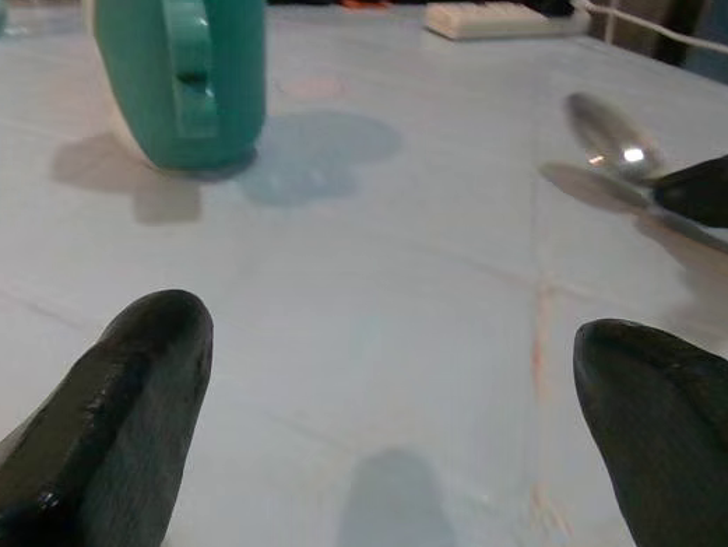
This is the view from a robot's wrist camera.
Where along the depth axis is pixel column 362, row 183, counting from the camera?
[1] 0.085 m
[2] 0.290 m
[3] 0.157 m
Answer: [2] 0.290 m
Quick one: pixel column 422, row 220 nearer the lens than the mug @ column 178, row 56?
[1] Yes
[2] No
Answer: [2] No
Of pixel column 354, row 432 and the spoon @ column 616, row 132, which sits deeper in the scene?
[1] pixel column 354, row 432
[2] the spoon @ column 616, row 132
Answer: [2] the spoon @ column 616, row 132
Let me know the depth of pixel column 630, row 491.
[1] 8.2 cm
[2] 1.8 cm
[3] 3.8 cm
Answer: [1] 8.2 cm
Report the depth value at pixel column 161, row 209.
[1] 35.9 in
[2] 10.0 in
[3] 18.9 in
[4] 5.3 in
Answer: [2] 10.0 in
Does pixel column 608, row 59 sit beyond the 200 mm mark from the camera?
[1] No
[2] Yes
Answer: [2] Yes
